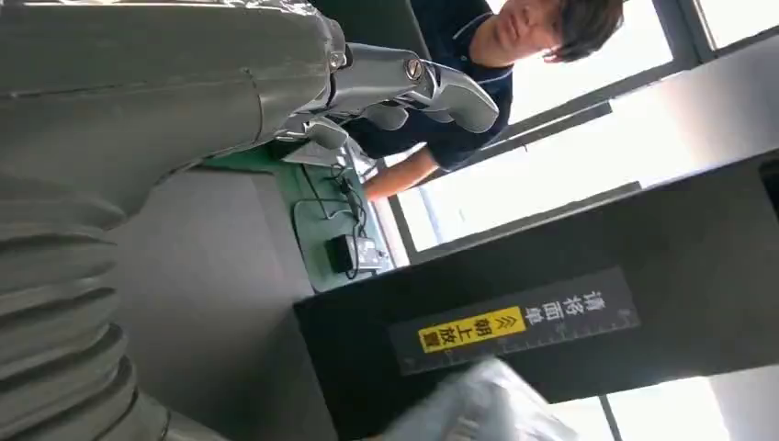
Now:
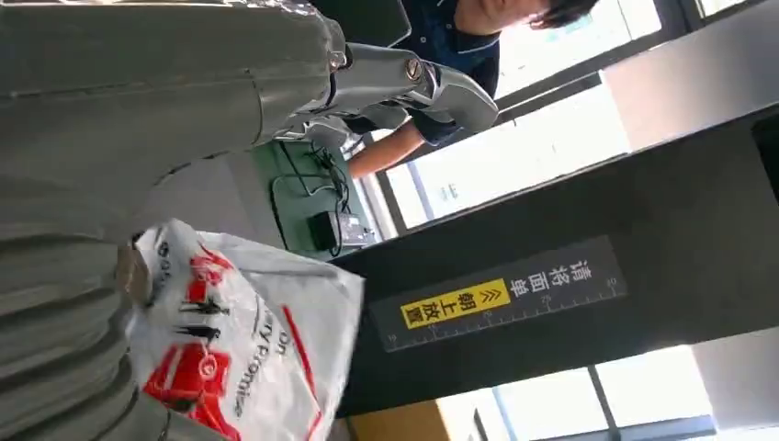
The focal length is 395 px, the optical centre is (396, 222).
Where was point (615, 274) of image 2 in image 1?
[629, 305]
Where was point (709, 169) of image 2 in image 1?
[719, 206]
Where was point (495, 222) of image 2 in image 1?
[511, 251]
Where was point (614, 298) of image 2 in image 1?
[626, 328]
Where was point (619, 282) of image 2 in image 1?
[632, 313]
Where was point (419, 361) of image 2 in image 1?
[434, 385]
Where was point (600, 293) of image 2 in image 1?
[613, 323]
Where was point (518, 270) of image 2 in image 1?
[533, 298]
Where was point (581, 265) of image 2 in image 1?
[594, 295]
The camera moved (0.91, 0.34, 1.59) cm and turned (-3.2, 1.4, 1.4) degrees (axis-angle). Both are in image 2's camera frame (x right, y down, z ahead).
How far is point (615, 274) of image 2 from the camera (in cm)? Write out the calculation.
Same point in image 1: (629, 305)
Lens distortion: small
Corrected for the turn = (629, 305) rotated by (3.2, -1.4, -1.4) degrees = (616, 276)
Disparity in y = 276 - 274 = 2 px, too small to triangulate
Depth by eye ≈ 29.3 cm
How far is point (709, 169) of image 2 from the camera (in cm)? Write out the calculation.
Same point in image 1: (719, 206)
Lens distortion: small
Corrected for the turn = (719, 206) rotated by (3.2, -1.4, -1.4) degrees = (704, 177)
Disparity in y = 177 - 169 = 8 px, too small to triangulate
Depth by eye ≈ 26.9 cm
